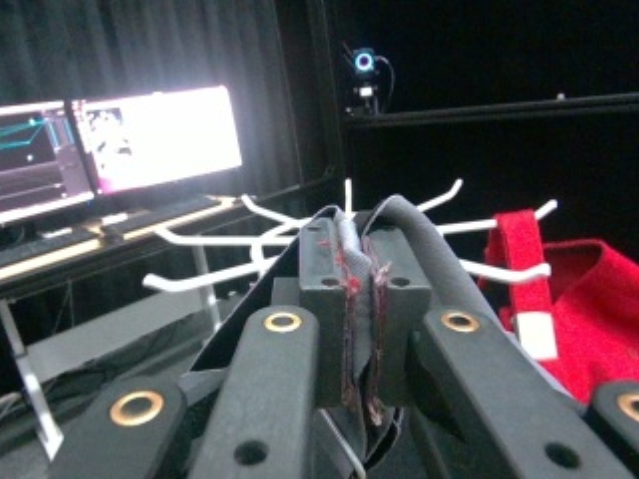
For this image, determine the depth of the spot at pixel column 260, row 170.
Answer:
Close to 263 cm.
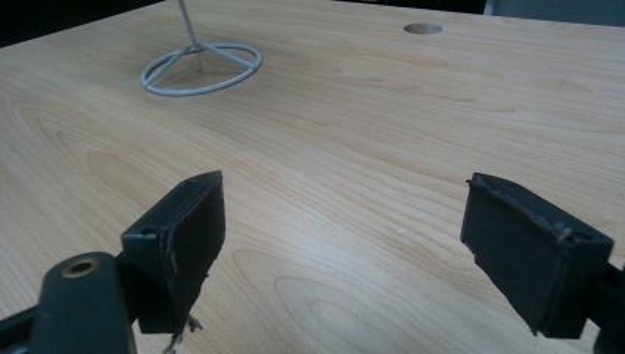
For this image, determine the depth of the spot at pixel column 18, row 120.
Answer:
Close to 31 cm.
